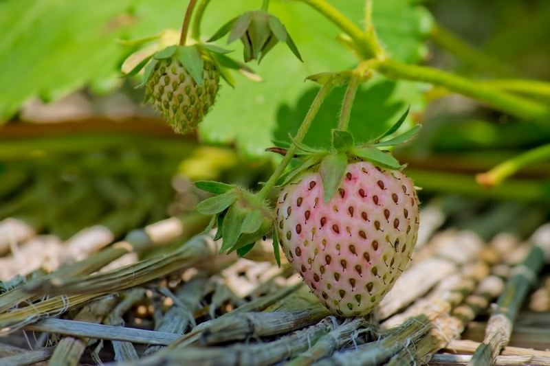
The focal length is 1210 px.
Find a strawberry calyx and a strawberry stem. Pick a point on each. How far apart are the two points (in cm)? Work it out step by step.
Strawberry calyx: pixel (345, 154), depth ≈ 23.7 cm
Strawberry stem: pixel (298, 137), depth ≈ 23.8 cm
Gap across the image ≈ 1.0 cm
Depth gap = 23.8 - 23.7 = 0.1 cm
Total distance = sqrt(gap across the image^2 + depth gap^2) = sqrt(1.0^2 + 0.1^2) = 1.0 cm
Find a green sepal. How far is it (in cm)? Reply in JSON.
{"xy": [401, 137], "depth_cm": 24.1}
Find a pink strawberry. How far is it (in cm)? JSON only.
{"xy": [349, 234], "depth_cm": 23.1}
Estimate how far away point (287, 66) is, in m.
0.31
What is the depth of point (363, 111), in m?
0.30
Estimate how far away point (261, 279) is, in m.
0.29
